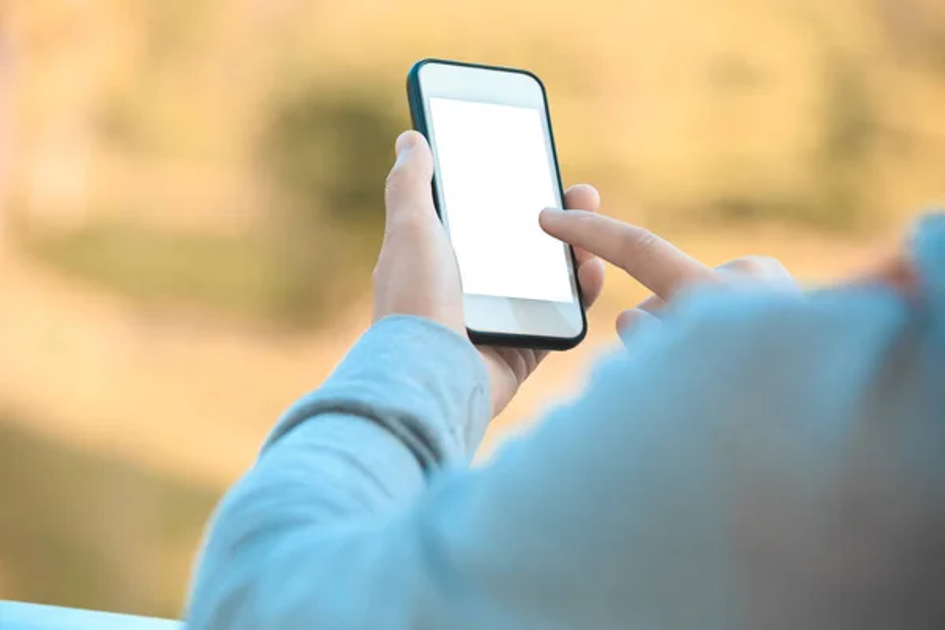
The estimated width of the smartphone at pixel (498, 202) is 2.0 inches.
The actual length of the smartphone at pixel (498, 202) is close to 4.8 inches.
